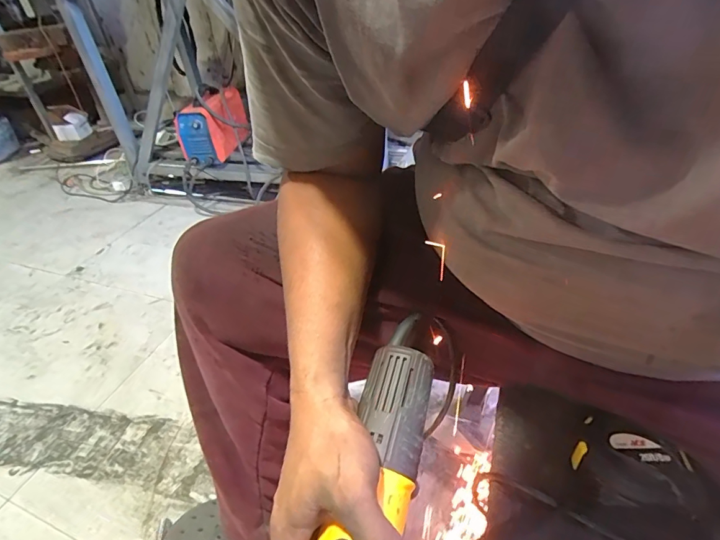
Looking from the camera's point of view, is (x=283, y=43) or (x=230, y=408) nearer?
(x=283, y=43)

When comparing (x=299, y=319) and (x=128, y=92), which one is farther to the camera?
(x=128, y=92)

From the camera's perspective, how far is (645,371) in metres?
0.315

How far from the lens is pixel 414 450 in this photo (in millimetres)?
327

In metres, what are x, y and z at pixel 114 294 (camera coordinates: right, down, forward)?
(-0.794, 0.079, 1.326)

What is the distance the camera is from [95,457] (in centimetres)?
87.7

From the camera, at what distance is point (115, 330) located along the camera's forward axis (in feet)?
3.895

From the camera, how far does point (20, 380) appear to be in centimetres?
105.4

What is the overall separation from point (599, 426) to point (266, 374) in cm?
35.4

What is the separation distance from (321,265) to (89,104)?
2.285 metres

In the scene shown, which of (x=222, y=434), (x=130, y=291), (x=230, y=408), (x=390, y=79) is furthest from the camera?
(x=130, y=291)

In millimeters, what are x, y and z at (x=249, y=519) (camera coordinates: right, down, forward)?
(-159, 357, 597)

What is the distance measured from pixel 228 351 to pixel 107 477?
1.978 ft

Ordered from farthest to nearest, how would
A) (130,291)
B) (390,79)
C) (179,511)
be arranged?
(130,291) → (179,511) → (390,79)

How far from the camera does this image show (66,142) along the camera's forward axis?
6.756 ft

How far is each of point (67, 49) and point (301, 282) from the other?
2.182 meters

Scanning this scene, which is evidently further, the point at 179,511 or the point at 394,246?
the point at 179,511

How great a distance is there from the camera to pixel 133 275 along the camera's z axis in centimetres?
140.0

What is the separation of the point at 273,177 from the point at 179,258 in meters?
1.172

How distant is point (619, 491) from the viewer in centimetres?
34.5

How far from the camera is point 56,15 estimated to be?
1.694 m

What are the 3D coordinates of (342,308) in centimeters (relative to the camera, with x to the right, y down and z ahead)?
(-1.5, 3.3, 36.1)

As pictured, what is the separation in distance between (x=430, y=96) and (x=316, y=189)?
0.162m
